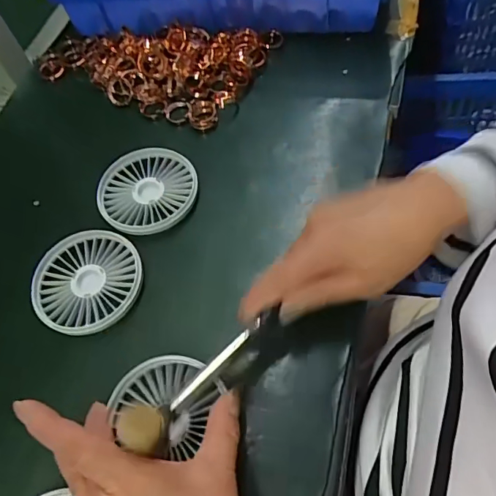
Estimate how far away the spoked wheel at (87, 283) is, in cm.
37.6
